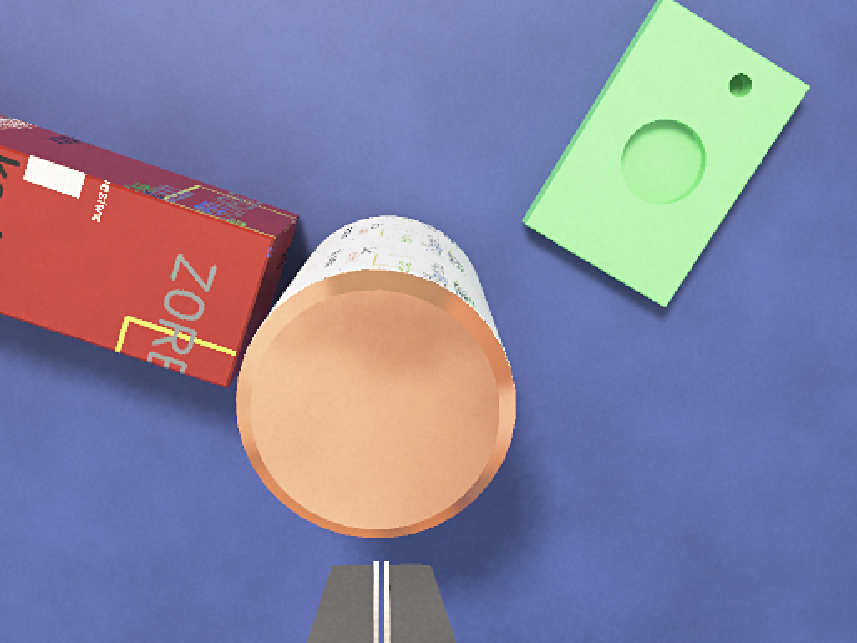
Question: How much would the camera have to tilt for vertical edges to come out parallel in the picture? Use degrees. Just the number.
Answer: 78

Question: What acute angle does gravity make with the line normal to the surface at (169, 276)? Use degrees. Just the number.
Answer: 0

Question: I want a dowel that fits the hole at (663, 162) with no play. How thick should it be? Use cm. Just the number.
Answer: 2.8

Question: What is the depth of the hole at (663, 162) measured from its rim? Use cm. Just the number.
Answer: 0.6

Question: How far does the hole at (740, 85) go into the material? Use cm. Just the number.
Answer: 1.0

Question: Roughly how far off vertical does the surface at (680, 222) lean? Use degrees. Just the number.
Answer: 90

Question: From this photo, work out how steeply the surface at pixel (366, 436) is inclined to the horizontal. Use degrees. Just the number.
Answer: 0

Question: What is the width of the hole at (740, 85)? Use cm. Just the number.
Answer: 0.7

